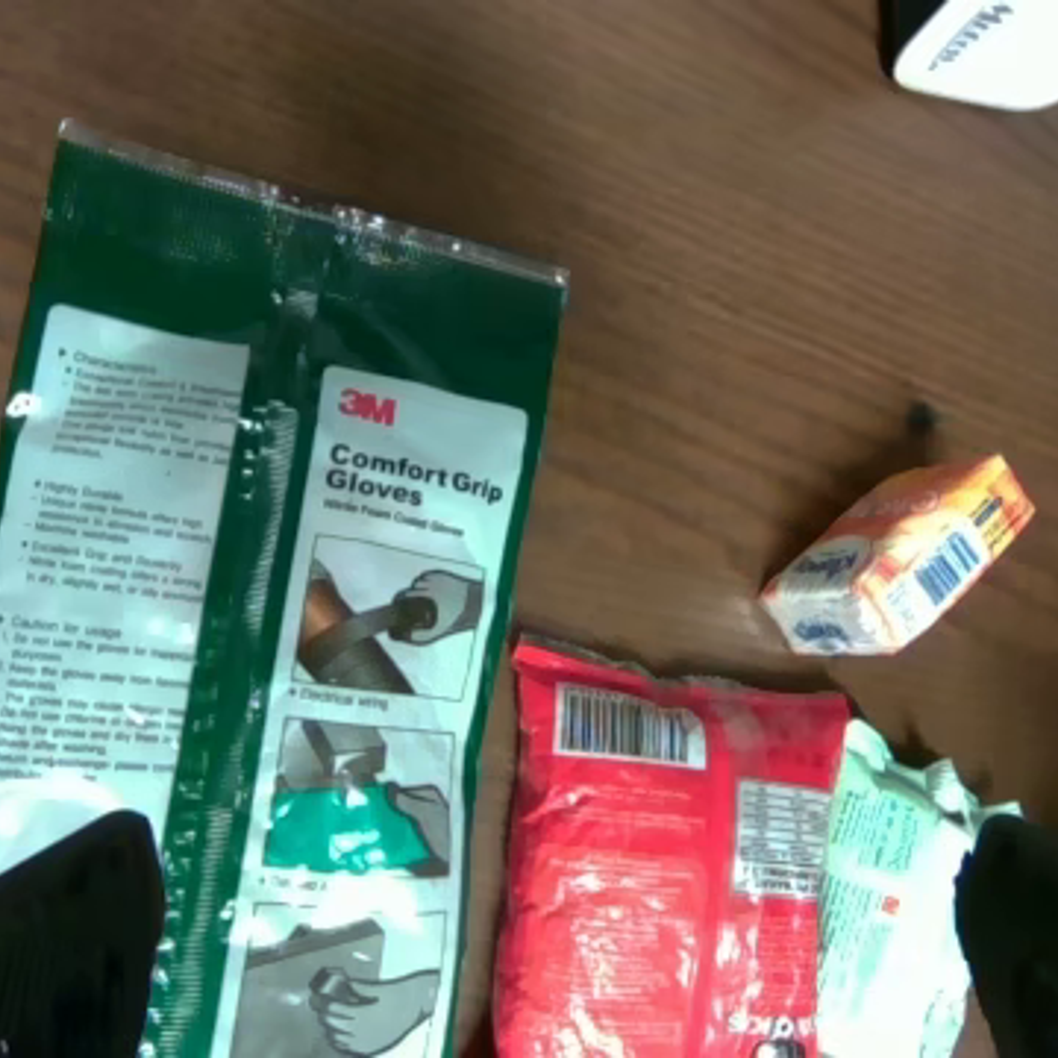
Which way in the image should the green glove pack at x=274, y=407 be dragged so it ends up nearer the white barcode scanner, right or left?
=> right
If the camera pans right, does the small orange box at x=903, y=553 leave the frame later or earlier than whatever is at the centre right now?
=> later
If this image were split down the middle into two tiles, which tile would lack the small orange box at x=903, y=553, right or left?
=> left
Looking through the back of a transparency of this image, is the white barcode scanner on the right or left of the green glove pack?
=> left
